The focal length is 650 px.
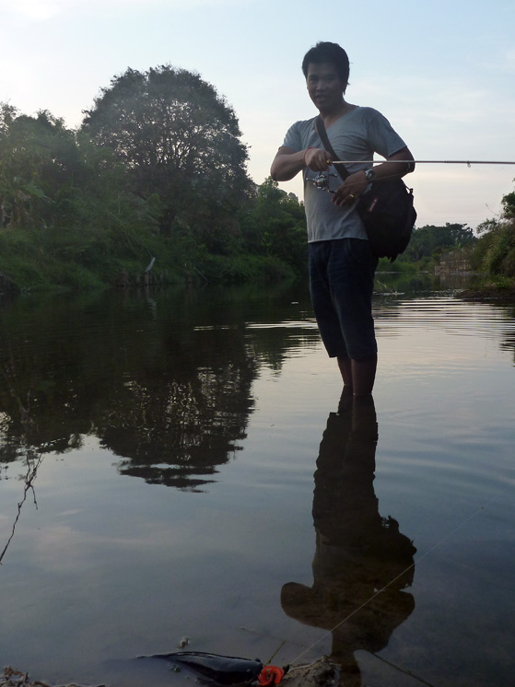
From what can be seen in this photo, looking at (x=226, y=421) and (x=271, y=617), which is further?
(x=226, y=421)

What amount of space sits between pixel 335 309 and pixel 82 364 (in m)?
2.55

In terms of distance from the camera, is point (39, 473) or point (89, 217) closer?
point (39, 473)

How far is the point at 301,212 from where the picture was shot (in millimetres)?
60129

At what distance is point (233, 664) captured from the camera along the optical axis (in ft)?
4.20

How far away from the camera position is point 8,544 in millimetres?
1902

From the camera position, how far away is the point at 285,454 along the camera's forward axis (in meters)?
2.76

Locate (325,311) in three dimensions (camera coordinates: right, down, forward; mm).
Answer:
(397, -185, 3754)

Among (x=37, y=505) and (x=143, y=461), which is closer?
(x=37, y=505)

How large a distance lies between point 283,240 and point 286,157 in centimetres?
4802

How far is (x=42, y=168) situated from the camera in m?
29.2

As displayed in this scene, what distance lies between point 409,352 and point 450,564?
4.16 meters

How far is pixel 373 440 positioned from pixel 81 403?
1819 mm

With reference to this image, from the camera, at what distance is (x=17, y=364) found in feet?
17.7

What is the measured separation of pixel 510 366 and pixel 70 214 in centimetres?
2728

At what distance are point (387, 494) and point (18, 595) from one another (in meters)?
1.22

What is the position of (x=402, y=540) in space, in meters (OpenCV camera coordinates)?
(0.42, 0.57, 1.86)

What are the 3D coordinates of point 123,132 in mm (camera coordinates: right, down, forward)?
(-7545, -11950, 36651)

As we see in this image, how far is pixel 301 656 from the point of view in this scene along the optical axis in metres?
1.31

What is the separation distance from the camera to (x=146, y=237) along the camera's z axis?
34.4 m

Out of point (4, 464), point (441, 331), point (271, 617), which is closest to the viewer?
point (271, 617)

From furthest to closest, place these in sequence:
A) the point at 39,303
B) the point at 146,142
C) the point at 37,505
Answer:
1. the point at 146,142
2. the point at 39,303
3. the point at 37,505

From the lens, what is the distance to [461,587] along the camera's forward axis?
5.11 feet
